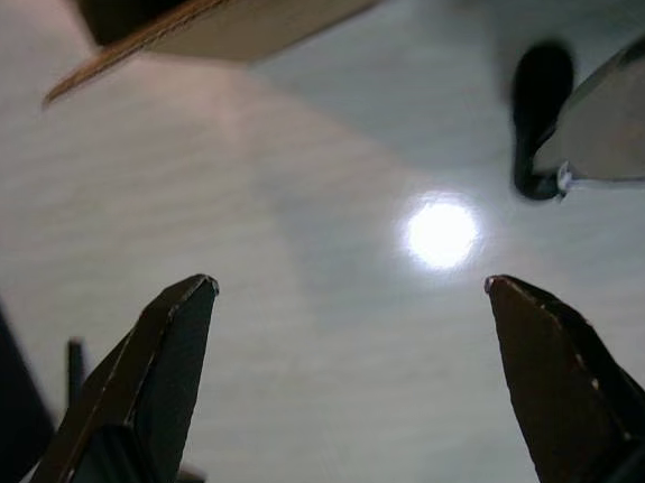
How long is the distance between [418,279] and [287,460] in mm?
425

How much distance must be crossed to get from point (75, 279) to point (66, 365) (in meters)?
0.167

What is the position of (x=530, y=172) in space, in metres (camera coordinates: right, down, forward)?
(0.259, -0.087, 0.570)

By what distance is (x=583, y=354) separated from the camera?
0.251ft

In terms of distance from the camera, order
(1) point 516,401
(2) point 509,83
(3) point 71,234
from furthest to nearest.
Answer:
(3) point 71,234, (2) point 509,83, (1) point 516,401

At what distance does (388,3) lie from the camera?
552 millimetres

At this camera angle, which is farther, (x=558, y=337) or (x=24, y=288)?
(x=24, y=288)

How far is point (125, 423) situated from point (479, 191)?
23.50 inches

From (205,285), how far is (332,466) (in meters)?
0.804

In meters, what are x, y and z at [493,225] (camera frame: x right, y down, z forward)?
(0.229, -0.021, 0.614)

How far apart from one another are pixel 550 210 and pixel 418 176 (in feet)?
0.575

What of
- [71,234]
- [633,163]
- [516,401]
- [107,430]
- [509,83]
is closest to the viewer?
[107,430]

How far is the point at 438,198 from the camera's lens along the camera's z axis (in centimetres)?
61.5

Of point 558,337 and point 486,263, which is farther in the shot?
point 486,263

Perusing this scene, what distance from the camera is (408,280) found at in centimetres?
65.3

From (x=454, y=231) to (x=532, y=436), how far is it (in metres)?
0.554

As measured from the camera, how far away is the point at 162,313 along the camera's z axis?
8.4cm

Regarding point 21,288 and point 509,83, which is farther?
point 21,288

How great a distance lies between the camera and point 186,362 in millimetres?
89

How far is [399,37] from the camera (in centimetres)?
56.0

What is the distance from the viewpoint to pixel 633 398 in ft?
0.229

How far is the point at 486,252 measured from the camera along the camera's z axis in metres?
0.623

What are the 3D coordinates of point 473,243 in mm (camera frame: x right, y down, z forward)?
(207, 3, 624)
